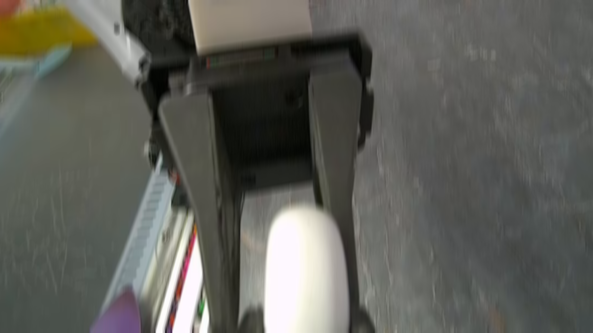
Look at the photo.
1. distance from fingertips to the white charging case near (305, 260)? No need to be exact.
0.02 metres
